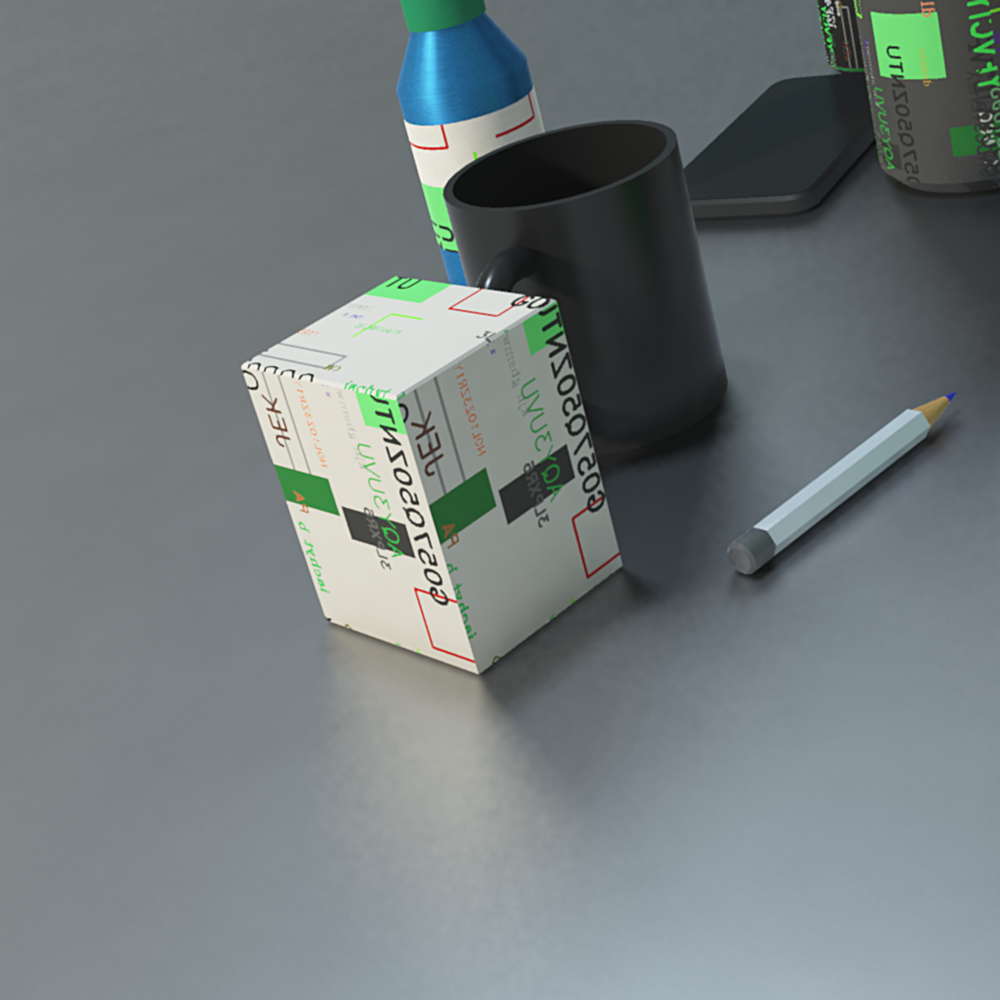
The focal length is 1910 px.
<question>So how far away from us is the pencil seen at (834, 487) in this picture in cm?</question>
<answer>51.8</answer>
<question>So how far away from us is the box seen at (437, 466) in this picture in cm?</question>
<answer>46.8</answer>
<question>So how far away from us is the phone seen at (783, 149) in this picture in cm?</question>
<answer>76.7</answer>
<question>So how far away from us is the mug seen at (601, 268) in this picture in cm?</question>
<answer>55.8</answer>
